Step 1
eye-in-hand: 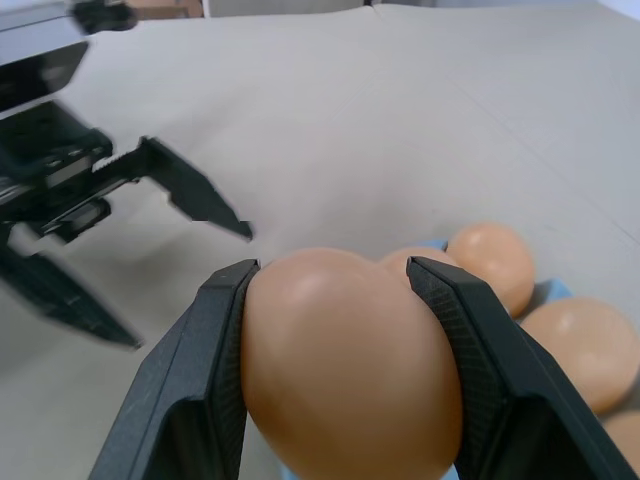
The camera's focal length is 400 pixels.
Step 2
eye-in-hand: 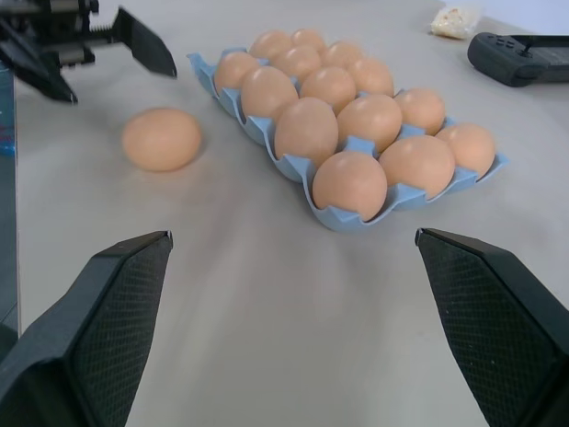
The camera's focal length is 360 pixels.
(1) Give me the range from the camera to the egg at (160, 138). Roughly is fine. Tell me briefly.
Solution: Its depth is about 231 millimetres.
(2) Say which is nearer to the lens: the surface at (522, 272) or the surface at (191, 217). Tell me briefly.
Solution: The nearer one is the surface at (522, 272).
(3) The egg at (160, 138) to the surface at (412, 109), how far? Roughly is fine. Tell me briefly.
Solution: The distance is about 172 millimetres.
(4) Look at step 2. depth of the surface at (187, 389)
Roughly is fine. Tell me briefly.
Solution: Somewhere near 148 millimetres.
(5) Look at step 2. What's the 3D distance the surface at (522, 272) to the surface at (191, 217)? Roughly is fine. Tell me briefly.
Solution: approx 189 millimetres
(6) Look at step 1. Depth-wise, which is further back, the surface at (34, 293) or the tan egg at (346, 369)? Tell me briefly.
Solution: Probably the surface at (34, 293).
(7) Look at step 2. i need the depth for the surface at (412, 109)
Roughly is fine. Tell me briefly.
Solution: I'd say 254 millimetres.
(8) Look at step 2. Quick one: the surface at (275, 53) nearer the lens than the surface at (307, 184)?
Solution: Nope
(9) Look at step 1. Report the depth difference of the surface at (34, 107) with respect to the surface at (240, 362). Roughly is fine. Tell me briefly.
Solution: by 79 millimetres
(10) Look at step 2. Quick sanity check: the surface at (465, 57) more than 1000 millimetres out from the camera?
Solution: Nope
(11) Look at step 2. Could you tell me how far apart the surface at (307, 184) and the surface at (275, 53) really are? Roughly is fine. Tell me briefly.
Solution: Roughly 166 millimetres in a straight line.
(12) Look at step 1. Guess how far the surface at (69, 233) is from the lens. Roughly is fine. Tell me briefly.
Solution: Close to 171 millimetres.
